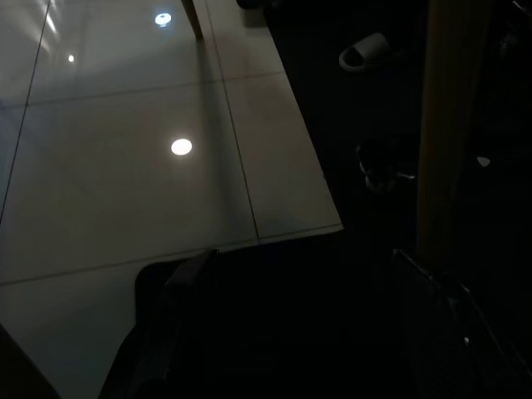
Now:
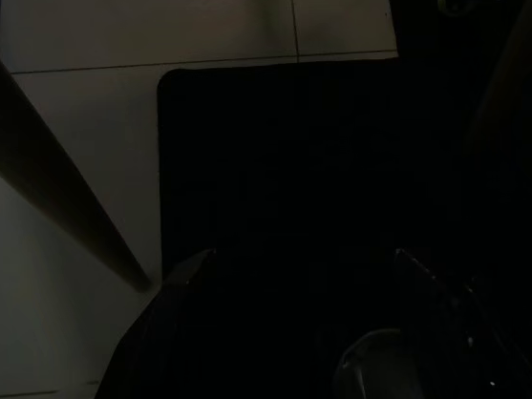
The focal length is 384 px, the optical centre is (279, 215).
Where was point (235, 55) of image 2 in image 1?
[204, 245]
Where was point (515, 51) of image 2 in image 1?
[422, 231]
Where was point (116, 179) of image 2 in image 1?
[94, 375]
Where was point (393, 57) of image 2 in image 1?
[339, 230]
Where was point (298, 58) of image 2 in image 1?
[259, 240]
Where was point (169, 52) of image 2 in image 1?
[146, 249]
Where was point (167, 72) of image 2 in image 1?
[144, 267]
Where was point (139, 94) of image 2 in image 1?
[119, 289]
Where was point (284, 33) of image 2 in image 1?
[244, 222]
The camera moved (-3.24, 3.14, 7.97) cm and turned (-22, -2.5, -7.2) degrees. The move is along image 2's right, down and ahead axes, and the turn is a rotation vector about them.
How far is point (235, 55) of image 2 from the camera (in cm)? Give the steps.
Same point in image 1: (204, 245)
Lens distortion: small
Corrected for the turn = (204, 245) rotated by (22, 2.5, 7.2) degrees = (224, 85)
Parallax in y = 85 - 55 = 30 px
Pixels from centre = 85 - 215 = -130 px
Depth = (focal length · move down - pixels from centre · move ahead) / parallax = (384 · 3.14 - (-130) · 7.97) / 30 = (1205.76 - (-1036.1)) / 30 = 2241.86 / 30 = 74.7 cm
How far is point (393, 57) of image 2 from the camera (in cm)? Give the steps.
Same point in image 1: (339, 230)
Lens distortion: small
Corrected for the turn = (339, 230) rotated by (22, 2.5, 7.2) degrees = (368, 86)
Parallax in y = 86 - 57 = 29 px
Pixels from centre = 86 - 215 = -129 px
Depth = (focal length · move down - pixels from centre · move ahead) / parallax = (384 · 3.14 - (-129) · 7.97) / 29 = (1205.76 - (-1028.13)) / 29 = 2233.89 / 29 = 77.0 cm
